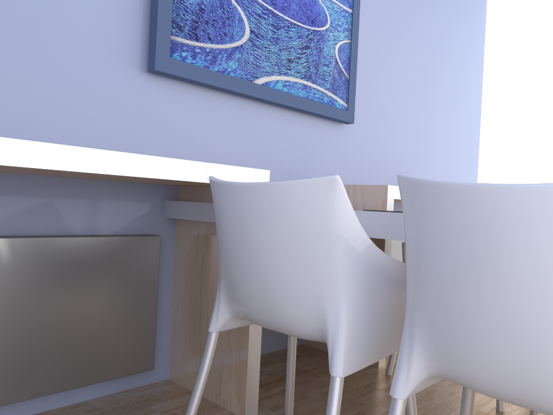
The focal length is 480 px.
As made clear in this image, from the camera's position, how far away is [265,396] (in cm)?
181

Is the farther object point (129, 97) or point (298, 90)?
point (298, 90)

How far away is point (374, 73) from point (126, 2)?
162 cm

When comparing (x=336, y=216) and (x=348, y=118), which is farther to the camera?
(x=348, y=118)

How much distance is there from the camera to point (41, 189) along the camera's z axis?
5.09 ft

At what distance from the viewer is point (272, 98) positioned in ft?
7.18

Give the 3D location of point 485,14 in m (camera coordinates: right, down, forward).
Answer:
(1.77, -1.64, 4.06)

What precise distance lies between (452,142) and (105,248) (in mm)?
2914

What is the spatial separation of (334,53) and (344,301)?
5.86 feet

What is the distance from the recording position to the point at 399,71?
10.2 ft

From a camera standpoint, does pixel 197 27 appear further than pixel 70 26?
Yes

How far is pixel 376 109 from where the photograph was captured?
292cm

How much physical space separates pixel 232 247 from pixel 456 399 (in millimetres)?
1249

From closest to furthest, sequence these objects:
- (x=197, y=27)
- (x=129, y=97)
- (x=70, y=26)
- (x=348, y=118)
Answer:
1. (x=70, y=26)
2. (x=129, y=97)
3. (x=197, y=27)
4. (x=348, y=118)

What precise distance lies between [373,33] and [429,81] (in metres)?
0.73

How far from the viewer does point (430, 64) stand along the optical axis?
340 cm

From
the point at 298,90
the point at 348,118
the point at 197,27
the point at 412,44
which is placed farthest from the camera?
the point at 412,44

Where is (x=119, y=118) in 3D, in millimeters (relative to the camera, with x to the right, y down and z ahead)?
(-569, -324, 1736)

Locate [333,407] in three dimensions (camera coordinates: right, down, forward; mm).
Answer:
(120, 419, 1006)

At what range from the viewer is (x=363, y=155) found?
9.35 feet

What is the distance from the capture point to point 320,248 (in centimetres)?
103

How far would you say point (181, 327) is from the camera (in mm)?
1881

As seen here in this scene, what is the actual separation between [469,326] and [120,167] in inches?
35.9
